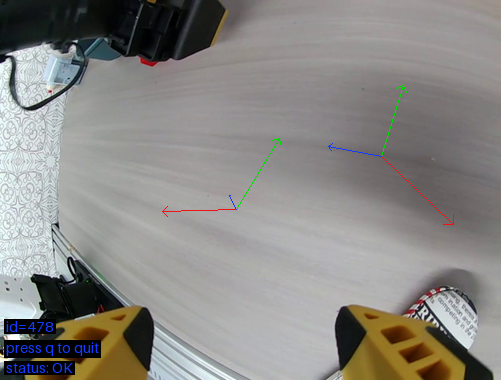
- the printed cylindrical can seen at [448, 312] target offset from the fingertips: Right 4.6in / down 1.1in / forward 0.2in
